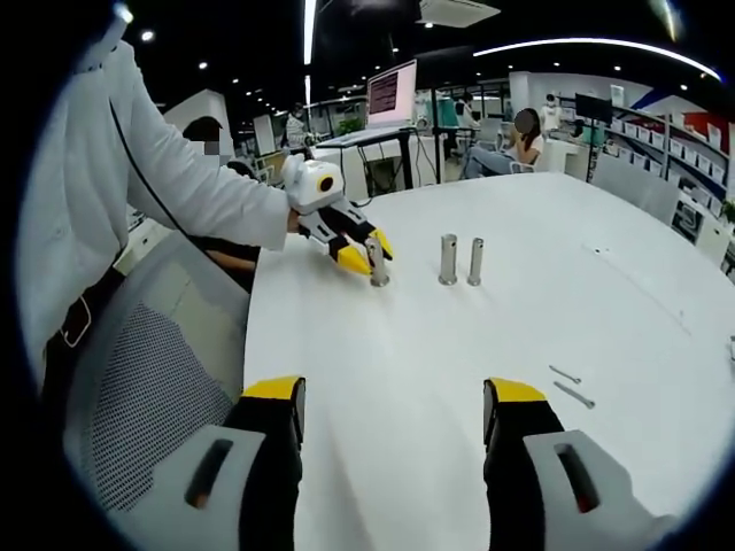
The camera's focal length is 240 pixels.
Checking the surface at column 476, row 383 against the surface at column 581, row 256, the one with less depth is the surface at column 476, row 383.
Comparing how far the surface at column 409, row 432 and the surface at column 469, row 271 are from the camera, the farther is the surface at column 469, row 271.
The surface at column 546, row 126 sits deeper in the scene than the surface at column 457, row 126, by 165.8 centimetres.
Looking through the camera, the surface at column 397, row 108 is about 67.7 centimetres away.
